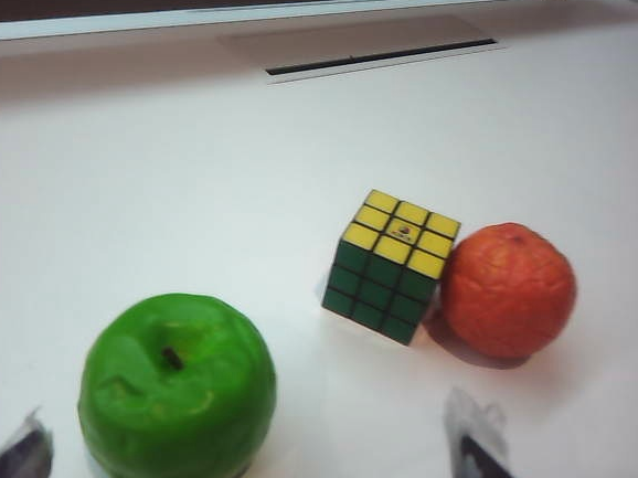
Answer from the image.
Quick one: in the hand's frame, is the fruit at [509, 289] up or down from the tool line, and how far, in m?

down by 0.064

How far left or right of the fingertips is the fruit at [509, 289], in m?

right by 0.118

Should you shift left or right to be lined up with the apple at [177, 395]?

left

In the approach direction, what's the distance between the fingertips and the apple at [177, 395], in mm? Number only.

66

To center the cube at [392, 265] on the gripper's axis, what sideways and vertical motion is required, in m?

right by 0.060, down by 0.057

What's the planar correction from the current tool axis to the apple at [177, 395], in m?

left by 0.033, down by 0.053

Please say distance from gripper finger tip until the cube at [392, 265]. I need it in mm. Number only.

184

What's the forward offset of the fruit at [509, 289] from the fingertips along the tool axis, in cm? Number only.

15.2

